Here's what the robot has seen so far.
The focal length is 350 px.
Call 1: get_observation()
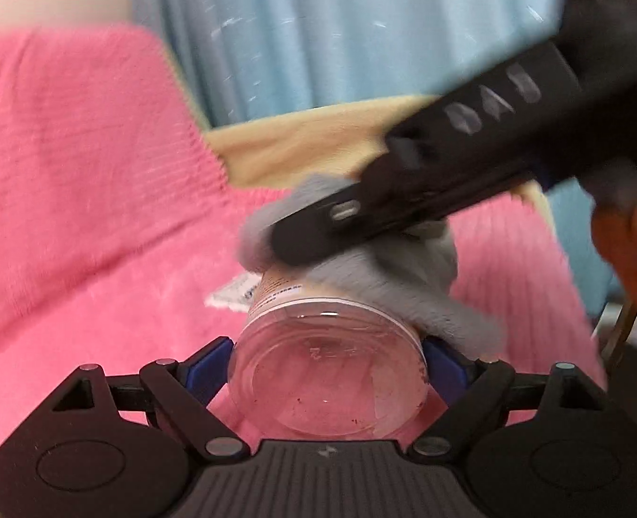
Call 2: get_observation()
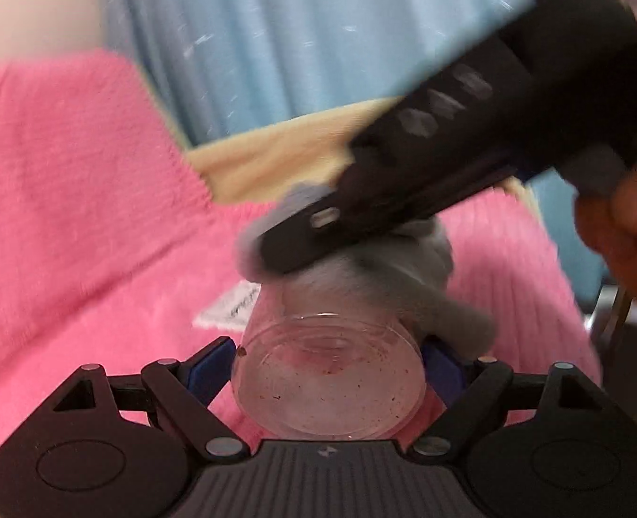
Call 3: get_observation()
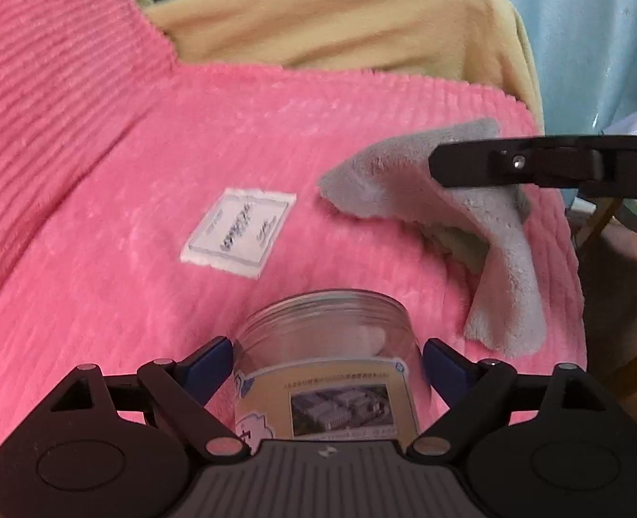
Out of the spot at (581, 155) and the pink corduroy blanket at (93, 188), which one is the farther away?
That's the pink corduroy blanket at (93, 188).
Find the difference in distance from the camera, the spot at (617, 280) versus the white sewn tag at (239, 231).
Roughly 41.9 centimetres.
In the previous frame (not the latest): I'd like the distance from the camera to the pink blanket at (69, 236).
The depth is 40.5 centimetres.
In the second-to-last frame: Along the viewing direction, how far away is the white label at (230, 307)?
Somewhere near 32.7 centimetres.
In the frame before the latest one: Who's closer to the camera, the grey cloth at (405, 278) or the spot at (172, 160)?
The grey cloth at (405, 278) is closer.
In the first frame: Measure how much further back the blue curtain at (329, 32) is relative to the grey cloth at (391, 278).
The blue curtain at (329, 32) sits 50.4 centimetres further back.
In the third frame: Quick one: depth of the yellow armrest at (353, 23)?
About 40.9 centimetres from the camera.
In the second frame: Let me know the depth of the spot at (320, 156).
58.0 centimetres, roughly.
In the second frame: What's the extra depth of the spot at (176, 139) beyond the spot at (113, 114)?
by 16.3 centimetres
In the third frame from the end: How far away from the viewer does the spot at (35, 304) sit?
About 32.9 centimetres.
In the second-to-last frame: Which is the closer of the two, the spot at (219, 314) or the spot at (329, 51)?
Going with the spot at (219, 314).
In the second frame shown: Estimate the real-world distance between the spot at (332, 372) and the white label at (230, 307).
22.0 centimetres
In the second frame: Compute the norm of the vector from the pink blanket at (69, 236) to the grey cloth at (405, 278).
~47.7 centimetres
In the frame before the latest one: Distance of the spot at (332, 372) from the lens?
Approximately 12.6 centimetres.
